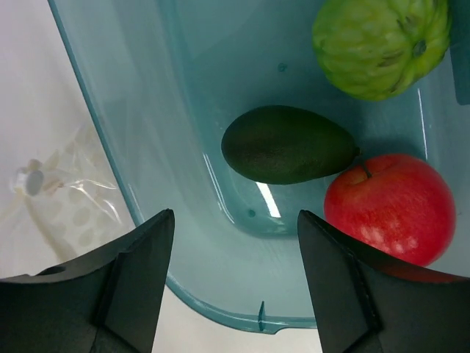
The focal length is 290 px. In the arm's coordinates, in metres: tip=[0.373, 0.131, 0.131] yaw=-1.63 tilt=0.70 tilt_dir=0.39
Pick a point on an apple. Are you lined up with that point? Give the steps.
Apple: at (391, 202)
Spot straight below the gripper: (269, 181)
Gap right in the picture: about 0.079 m
Gap up in the picture: about 0.000 m
Picture right, in the arm's axes = (cos(yaw), sin(yaw)) = (cos(-1.63), sin(-1.63)) = (-0.059, -0.998)
Picture up, in the arm's axes = (-sin(yaw), cos(yaw)) = (0.998, -0.059)
Move = gap right * picture right + gap up * picture up = 0.079 * (-0.059, -0.998) + 0.000 * (0.998, -0.059) = (-0.005, -0.079) m
New position = tip + move = (0.373, 0.131) + (-0.005, -0.079) = (0.368, 0.052) m
Distance to move = sqrt((-0.005)^2 + (-0.079)^2) = 0.079 m
Lined up (within 0.02 m)? 0.079 >= 0.02, so no
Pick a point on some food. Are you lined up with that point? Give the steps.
Food: at (376, 47)
Spot straight below the gripper: (269, 181)
Gap right in the picture: about 0.062 m
Gap up in the picture: about 0.084 m
Picture right, in the arm's axes = (cos(yaw), sin(yaw)) = (cos(-1.63), sin(-1.63)) = (-0.059, -0.998)
Picture up, in the arm's axes = (-sin(yaw), cos(yaw)) = (0.998, -0.059)
Move = gap right * picture right + gap up * picture up = 0.062 * (-0.059, -0.998) + 0.084 * (0.998, -0.059) = (0.080, -0.067) m
New position = tip + move = (0.373, 0.131) + (0.080, -0.067) = (0.453, 0.064) m
Distance to move = sqrt(0.080^2 + (-0.067)^2) = 0.104 m
Lined up (within 0.02 m)? 0.104 >= 0.02, so no
